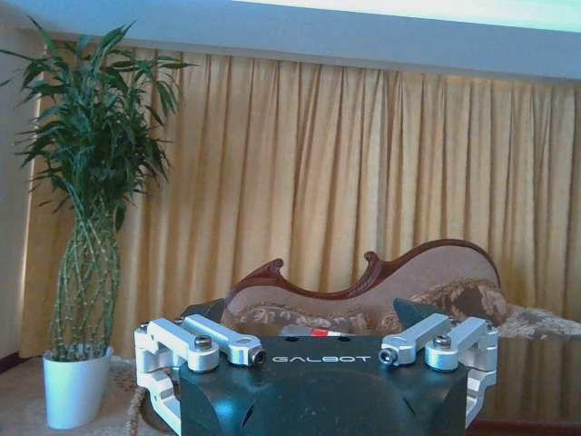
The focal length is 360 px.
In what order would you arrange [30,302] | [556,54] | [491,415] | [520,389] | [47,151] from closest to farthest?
1. [491,415]
2. [520,389]
3. [47,151]
4. [556,54]
5. [30,302]

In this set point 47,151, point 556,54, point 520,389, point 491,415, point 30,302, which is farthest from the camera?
point 30,302

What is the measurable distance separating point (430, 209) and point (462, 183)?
1.052ft

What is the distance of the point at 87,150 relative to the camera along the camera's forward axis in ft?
5.839

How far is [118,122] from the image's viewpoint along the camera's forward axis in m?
1.935

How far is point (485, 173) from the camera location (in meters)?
2.764

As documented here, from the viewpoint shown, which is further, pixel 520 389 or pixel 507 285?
pixel 507 285

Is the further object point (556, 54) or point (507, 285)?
point (507, 285)

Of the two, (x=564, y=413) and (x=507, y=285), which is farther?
(x=507, y=285)

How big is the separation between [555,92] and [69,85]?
342.0 cm

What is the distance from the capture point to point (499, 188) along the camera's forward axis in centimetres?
276.8

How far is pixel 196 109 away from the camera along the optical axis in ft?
8.708

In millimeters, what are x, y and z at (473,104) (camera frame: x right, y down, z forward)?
(1431, -927, 2798)

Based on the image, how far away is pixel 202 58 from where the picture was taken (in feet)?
8.749

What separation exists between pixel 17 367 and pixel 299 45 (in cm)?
290.0

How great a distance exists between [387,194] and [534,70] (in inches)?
51.01

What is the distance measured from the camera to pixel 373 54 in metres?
2.391

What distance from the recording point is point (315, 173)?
2704 millimetres

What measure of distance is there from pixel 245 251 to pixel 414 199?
133.9cm

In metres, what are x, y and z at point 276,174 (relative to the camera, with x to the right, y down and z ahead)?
(-0.114, -0.357, 2.684)

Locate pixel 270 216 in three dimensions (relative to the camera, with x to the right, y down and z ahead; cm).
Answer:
(-15.4, -4.5, 267.7)

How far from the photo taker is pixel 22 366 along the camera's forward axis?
96.65 inches

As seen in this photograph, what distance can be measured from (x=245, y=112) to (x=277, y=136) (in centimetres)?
29.9
